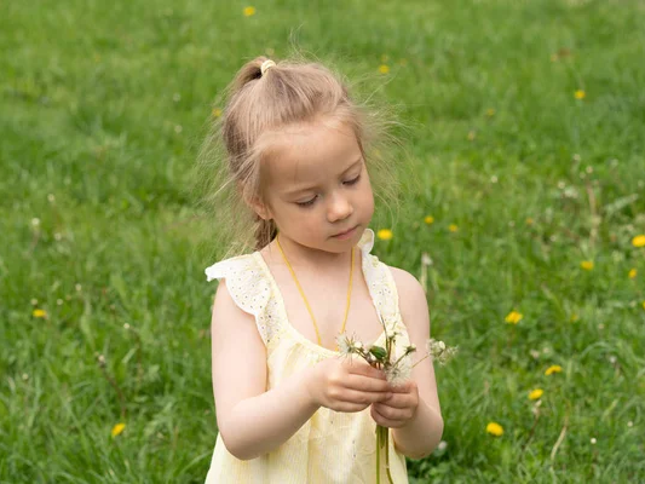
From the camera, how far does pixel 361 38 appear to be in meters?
5.43

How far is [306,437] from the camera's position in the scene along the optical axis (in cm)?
177

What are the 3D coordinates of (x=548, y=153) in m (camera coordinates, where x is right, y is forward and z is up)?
(0.88, 4.10, 0.35)

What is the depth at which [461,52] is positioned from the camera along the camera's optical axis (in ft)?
17.2

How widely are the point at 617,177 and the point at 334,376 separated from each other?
2.52 meters

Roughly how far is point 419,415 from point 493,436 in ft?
3.13

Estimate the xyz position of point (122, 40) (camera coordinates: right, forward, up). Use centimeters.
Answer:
(-110, 578, 111)

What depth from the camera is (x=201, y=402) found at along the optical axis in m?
2.80

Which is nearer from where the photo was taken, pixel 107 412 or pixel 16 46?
pixel 107 412

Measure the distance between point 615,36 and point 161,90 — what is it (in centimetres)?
233

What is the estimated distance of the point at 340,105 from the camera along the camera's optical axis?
1755 mm

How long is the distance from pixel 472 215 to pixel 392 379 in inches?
85.6

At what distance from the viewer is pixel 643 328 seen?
2.93 meters

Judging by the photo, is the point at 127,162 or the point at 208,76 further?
the point at 208,76

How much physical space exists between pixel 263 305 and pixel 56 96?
11.6 ft

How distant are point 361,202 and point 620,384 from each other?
4.37ft

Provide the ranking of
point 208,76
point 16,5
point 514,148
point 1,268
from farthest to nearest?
point 16,5 → point 208,76 → point 514,148 → point 1,268

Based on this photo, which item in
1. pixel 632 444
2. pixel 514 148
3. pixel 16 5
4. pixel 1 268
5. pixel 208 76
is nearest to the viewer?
pixel 632 444

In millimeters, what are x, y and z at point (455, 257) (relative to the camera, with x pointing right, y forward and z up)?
(428, 3381, -49)

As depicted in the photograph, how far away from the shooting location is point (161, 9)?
20.3ft

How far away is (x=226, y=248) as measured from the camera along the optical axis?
2123mm

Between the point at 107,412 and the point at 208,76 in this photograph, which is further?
the point at 208,76

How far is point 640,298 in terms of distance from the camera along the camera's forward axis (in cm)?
311
